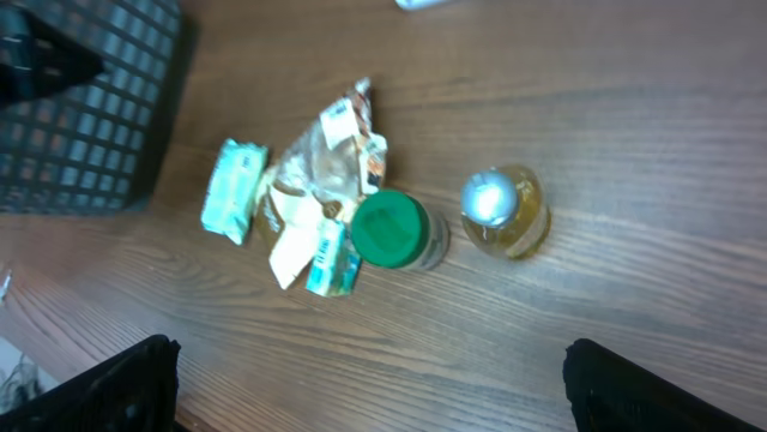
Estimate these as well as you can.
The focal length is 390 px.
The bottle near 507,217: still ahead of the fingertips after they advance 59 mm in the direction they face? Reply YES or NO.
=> YES.
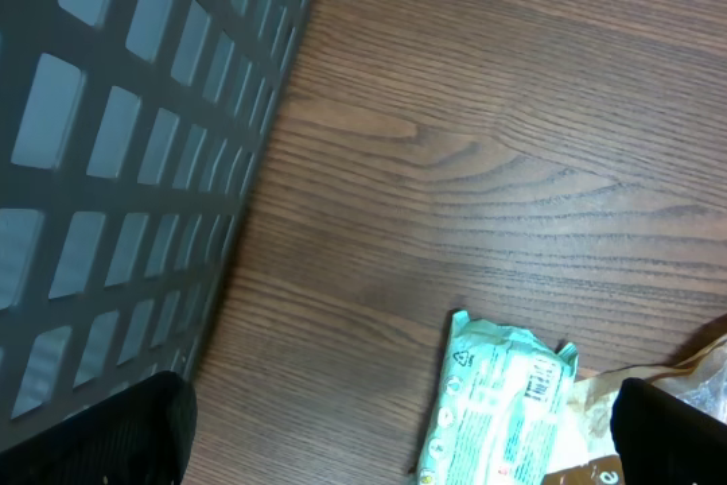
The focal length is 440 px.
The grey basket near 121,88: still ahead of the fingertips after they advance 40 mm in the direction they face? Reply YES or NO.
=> YES.
